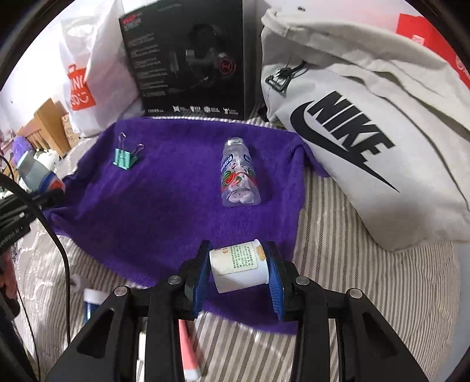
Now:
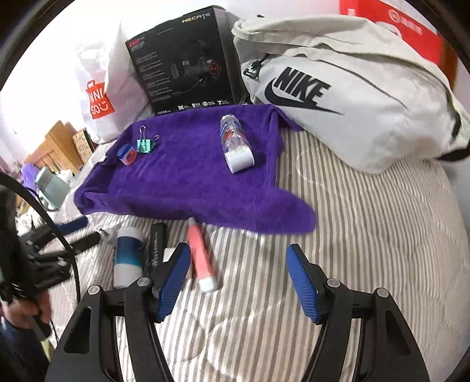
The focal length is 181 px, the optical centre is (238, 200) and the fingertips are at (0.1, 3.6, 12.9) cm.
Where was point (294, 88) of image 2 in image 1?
[339, 127]
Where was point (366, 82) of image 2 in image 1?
[438, 156]
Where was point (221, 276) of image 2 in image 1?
[206, 365]
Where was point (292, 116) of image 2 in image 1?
[322, 159]
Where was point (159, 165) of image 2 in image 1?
[137, 193]
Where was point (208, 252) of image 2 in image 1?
[192, 339]
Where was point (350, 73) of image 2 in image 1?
[421, 134]
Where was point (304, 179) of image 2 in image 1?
[321, 257]
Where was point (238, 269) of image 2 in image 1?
[225, 361]
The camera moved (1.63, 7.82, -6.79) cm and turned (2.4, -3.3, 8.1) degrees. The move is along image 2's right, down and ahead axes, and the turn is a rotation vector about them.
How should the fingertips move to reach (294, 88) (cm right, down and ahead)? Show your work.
In image 1: (339, 127)
Lens distortion: large, but it mostly cancels out here
Without the rotation = (339, 127) rotated by (-2.4, 3.3, -8.1) degrees = (340, 119)
Shift in x = 340 - 294 = 46 px
Pixels from centre = 340 - 238 = 102 px
Depth = (focal length * move right - pixels from centre * move ahead) / shift = (181 * 1.63 - 102 * (-6.79)) / 46 = (295.03 - (-692.58)) / 46 = 987.61 / 46 = 21.5 cm
Right of the camera: about 8.0 cm
Down from the camera: about -16.0 cm
Offset = (right, down, depth) - fingertips = (8.0, -16.0, 21.5) - (0.1, 3.6, 12.9) = (7.9, -19.6, 8.6) cm
Would closing now pinch that exact spot? no
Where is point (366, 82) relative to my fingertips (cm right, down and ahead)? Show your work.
In image 1: (438, 156)
Lens distortion: too large to triangulate
Depth by eye: about 13.1 cm
Right of the camera: about 14.3 cm
Down from the camera: about -13.1 cm
Offset = (right, down, depth) - fingertips = (14.3, -13.1, 13.1) - (0.1, 3.6, 12.9) = (14.2, -16.7, 0.2) cm
Would closing now pinch that exact spot? no
